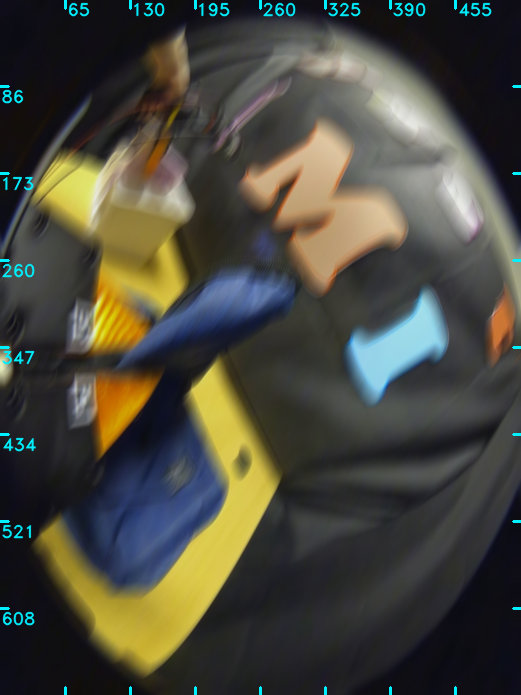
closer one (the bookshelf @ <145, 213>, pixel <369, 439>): The bookshelf @ <145, 213>
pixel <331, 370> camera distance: 48.0 centimetres
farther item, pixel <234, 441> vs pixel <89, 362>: Pixel <234, 441>
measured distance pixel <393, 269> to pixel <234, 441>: 57.2 centimetres
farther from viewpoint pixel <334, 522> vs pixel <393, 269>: Pixel <334, 522>
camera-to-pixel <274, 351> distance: 52.9 centimetres
